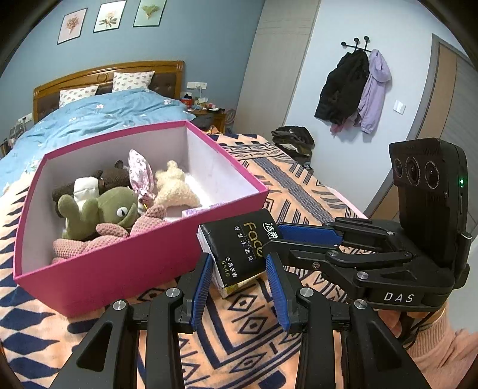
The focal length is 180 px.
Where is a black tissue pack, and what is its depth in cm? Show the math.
Pixel: (239, 245)
Edges: (233, 217), (254, 279)
Size in the image = √((254 - 233)² + (279 - 217)²) = 65 px
Physical size ≈ 4.8 cm
Depth = focal length · physical size / size in the image = 180 · 4.8 / 65 = 13.3 cm
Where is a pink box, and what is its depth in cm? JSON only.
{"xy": [125, 269], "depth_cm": 14.0}
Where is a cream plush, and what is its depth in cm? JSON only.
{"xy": [175, 188], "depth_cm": 26.4}
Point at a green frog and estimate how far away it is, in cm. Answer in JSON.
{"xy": [110, 209], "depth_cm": 19.6}
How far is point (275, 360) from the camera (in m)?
0.161
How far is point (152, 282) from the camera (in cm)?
18.3
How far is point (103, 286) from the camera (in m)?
0.133
